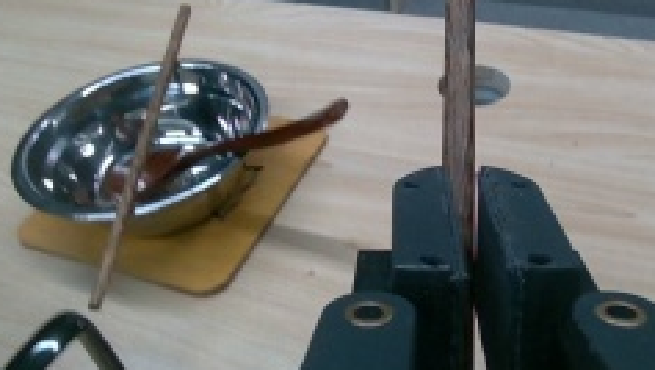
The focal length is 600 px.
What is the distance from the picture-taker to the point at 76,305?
0.324 meters

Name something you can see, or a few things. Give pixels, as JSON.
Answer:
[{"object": "wooden chopstick", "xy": [460, 26]}]

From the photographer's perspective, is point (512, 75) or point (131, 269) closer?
point (131, 269)

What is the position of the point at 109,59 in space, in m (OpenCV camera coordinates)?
(-0.172, -0.101, 0.508)

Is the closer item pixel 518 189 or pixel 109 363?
pixel 518 189

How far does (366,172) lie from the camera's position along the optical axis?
1.183ft

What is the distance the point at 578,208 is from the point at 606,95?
10.9 centimetres

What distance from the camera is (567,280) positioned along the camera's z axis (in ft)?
0.234

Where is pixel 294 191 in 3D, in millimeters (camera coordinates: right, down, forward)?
(-18, 4, 358)

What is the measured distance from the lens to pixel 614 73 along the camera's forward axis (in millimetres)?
392

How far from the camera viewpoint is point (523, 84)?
399mm

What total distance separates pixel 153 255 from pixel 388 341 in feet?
0.945

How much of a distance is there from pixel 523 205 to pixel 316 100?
0.342 meters

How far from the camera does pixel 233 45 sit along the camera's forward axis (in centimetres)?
49.5

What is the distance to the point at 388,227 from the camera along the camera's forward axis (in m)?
0.325

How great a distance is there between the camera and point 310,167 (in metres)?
0.372

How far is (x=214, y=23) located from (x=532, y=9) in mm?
1309

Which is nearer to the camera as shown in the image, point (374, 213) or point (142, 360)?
point (142, 360)
